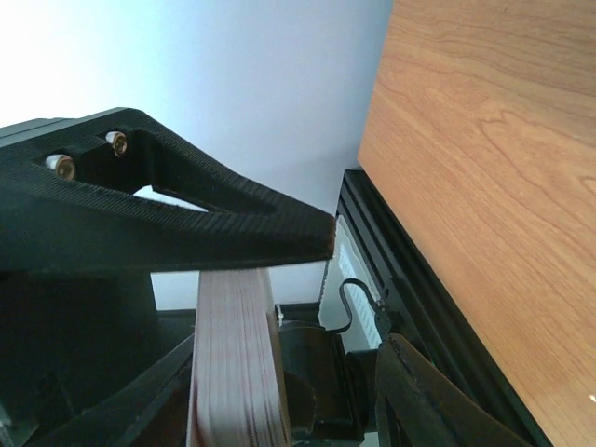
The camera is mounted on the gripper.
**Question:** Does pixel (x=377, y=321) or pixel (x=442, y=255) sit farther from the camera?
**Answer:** Pixel (x=377, y=321)

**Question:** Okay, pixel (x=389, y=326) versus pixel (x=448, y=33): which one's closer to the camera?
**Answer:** Pixel (x=448, y=33)

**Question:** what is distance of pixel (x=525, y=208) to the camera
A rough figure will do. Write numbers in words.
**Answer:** Twenty centimetres

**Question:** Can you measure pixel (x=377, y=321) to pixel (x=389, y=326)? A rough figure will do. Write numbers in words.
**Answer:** Four centimetres

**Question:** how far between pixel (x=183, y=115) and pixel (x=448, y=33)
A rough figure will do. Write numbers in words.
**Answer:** Thirty-two centimetres

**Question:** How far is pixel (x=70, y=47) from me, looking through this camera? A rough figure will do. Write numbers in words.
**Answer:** Forty centimetres

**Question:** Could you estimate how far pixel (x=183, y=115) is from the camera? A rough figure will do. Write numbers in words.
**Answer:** Forty-six centimetres

